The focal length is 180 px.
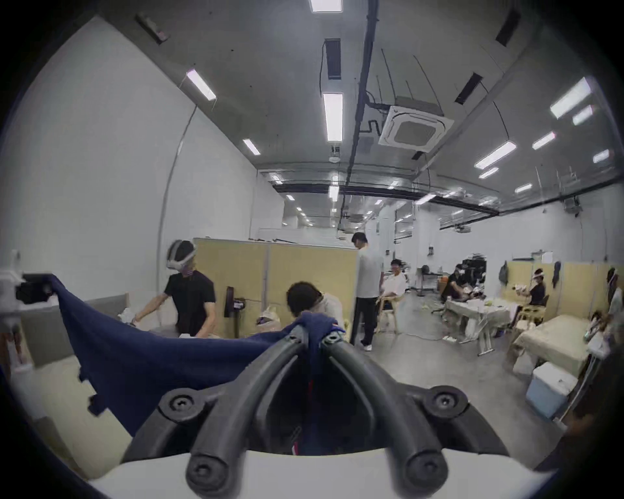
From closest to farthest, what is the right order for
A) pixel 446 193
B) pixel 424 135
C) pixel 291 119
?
1. pixel 424 135
2. pixel 291 119
3. pixel 446 193

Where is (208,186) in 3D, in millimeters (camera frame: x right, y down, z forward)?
(-1475, -899, 2288)

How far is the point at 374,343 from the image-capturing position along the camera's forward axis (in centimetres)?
259.6

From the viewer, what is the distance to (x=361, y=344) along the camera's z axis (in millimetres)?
2547

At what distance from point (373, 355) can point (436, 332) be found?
5.345 ft

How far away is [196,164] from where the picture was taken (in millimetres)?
1932

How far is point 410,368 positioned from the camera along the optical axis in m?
1.776

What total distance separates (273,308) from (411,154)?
24.148 feet

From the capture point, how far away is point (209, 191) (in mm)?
2320

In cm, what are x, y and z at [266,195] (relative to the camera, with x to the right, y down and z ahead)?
(-120.2, -146.4, 471.7)

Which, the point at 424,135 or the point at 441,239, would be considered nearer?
the point at 424,135

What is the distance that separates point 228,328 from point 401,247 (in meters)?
7.450

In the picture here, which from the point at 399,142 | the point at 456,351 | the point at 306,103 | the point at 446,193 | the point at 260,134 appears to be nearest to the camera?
the point at 456,351

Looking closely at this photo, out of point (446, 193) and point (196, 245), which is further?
point (446, 193)

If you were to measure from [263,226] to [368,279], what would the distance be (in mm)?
3227

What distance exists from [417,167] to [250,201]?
276.74 inches

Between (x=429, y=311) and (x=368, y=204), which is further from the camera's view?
(x=368, y=204)

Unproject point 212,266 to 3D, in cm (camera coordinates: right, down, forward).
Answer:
(-118.9, 20.3, 200.2)

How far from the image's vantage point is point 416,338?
2.652 metres

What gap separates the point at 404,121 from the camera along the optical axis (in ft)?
6.890

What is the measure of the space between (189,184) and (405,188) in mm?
7466

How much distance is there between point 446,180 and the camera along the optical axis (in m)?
6.611

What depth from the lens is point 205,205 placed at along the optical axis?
227.2 centimetres
